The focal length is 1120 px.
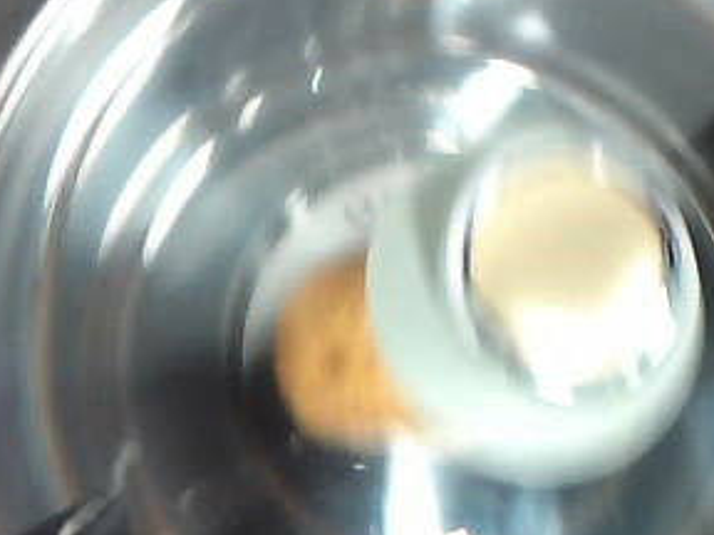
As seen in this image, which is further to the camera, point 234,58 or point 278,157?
point 278,157

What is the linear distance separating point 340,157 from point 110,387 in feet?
0.31

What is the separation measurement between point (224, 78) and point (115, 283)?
0.06m

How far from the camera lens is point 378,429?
0.30 meters

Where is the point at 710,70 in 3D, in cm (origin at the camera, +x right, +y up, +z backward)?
(9.7, 5.5, -30.1)

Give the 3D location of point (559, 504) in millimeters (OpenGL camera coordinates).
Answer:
(63, -75, -350)

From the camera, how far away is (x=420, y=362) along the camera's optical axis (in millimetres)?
227

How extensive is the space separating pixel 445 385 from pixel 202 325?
0.14m

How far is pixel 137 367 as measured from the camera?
0.32 m

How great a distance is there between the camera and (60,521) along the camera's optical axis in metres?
0.11

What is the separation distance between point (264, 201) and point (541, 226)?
15.4 centimetres

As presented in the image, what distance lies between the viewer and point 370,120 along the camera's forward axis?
33.1cm

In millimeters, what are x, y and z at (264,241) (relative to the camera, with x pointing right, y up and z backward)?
(-28, 8, -355)

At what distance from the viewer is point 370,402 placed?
0.980 feet

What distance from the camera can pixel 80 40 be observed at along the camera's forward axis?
10.58 inches

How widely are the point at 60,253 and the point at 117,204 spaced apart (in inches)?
0.84

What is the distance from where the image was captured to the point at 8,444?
0.841 ft

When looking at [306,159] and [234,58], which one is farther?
[306,159]

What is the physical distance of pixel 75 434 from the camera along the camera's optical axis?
0.27 m

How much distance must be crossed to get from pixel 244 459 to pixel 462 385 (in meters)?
0.14

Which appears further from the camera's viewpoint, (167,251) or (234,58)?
(167,251)
